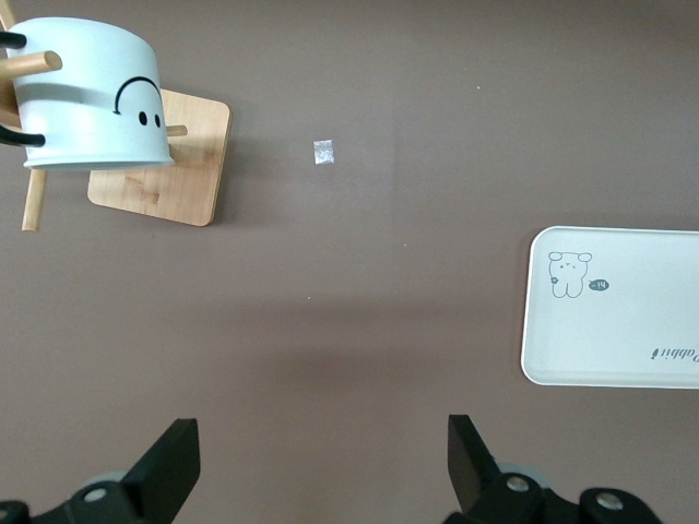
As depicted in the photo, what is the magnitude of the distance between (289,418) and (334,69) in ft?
1.552

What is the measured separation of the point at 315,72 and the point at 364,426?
1.578 feet

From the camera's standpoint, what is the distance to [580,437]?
1.973 ft

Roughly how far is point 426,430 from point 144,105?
523 mm

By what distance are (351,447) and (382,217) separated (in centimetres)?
32.5

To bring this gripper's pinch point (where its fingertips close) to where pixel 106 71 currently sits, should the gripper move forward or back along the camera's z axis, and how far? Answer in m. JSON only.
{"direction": "forward", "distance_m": 0.105}

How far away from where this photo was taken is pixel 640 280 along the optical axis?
575 millimetres

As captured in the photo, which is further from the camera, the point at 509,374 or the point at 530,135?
the point at 509,374

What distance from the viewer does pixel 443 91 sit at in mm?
544

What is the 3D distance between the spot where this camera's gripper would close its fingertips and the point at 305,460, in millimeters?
488

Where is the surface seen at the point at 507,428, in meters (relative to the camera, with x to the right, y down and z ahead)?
(0.219, 0.230, 0.598)

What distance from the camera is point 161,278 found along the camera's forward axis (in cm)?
56.7

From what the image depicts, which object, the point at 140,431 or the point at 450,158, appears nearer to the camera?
the point at 450,158

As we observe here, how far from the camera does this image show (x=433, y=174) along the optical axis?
0.556m

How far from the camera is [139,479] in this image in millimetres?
114

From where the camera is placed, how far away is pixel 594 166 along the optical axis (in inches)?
21.98

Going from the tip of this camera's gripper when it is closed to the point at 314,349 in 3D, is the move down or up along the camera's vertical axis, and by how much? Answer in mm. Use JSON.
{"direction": "down", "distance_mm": 51}

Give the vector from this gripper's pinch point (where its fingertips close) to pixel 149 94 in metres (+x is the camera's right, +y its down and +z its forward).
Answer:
(-0.132, -0.183, 0.130)

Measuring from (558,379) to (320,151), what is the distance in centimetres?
45.2

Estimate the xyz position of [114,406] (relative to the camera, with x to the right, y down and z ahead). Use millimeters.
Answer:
(-333, 195, 586)

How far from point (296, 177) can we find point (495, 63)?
0.295 meters

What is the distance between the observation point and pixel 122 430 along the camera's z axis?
23.23 inches

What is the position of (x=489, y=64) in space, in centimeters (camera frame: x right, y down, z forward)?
(17.6, -26.0, 54.1)

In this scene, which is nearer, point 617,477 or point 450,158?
point 450,158

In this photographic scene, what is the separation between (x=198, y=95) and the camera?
541 millimetres
